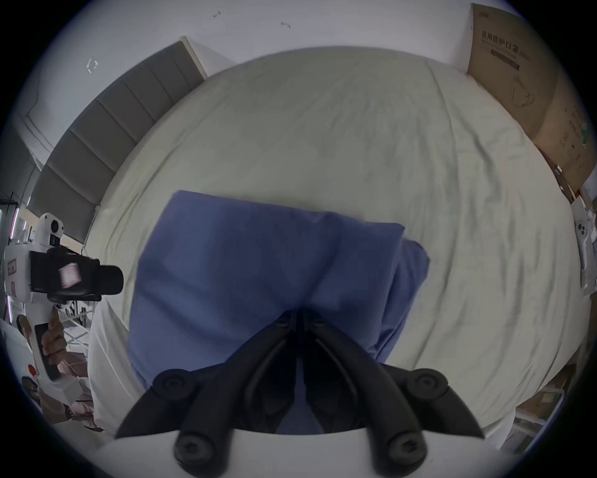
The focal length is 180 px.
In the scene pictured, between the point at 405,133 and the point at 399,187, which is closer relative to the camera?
the point at 399,187

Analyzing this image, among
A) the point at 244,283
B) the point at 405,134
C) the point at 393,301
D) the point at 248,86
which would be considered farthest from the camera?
the point at 248,86

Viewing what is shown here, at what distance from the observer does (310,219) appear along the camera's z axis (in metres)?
0.128

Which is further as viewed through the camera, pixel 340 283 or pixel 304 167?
pixel 304 167

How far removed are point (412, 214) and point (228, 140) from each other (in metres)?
0.258

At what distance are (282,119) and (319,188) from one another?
0.146m

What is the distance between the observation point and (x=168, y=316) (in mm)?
128

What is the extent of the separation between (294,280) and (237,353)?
0.217 ft

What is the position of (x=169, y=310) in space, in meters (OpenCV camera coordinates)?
(-0.122, 0.067, 0.130)

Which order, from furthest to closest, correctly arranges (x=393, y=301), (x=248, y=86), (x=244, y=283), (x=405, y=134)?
(x=248, y=86) → (x=405, y=134) → (x=244, y=283) → (x=393, y=301)

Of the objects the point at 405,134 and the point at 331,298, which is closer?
the point at 331,298

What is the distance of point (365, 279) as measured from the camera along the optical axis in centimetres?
10.7

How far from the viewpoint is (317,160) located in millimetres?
172

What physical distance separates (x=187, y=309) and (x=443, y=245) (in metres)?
0.225

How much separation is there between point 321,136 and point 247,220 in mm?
137

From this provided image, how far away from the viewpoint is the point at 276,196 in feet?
0.539

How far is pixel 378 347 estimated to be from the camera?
0.097 meters

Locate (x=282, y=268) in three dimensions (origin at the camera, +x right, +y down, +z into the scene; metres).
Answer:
(-0.011, 0.021, 0.124)

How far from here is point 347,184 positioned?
0.153m

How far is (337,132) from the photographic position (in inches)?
7.25

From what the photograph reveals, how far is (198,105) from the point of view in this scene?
372mm

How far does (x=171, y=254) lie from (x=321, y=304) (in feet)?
0.479

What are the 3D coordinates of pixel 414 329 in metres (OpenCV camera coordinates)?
(0.082, 0.064, 0.097)
